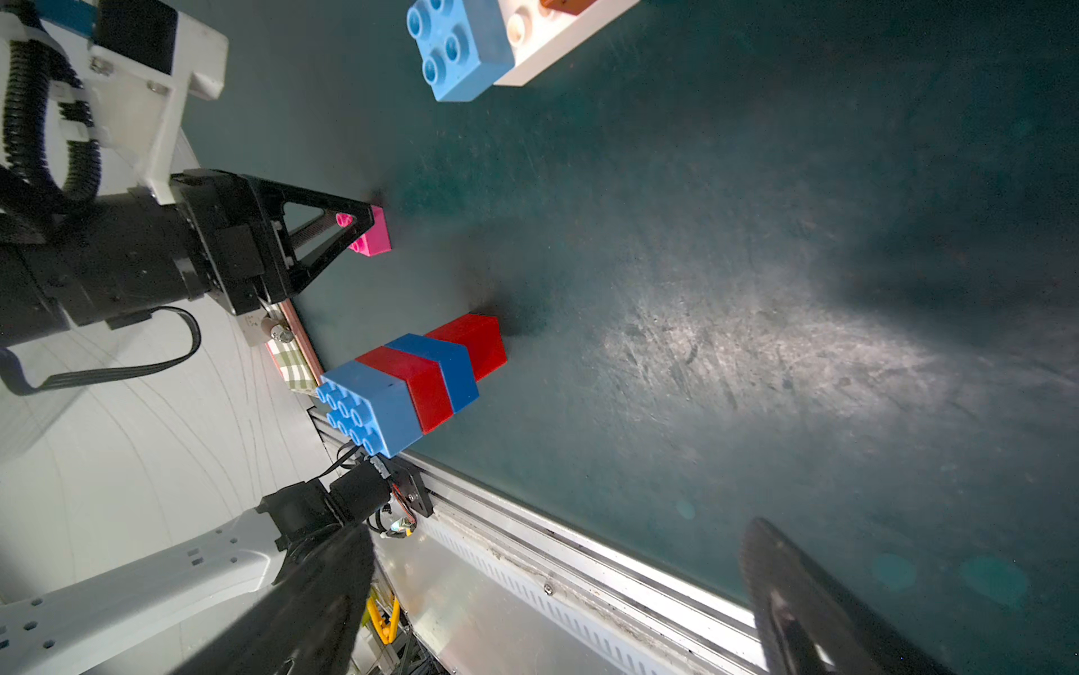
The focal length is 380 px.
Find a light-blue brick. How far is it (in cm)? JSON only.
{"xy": [455, 29], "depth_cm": 14.2}
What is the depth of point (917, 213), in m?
0.111
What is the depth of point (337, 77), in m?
0.273
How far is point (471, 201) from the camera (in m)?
0.228
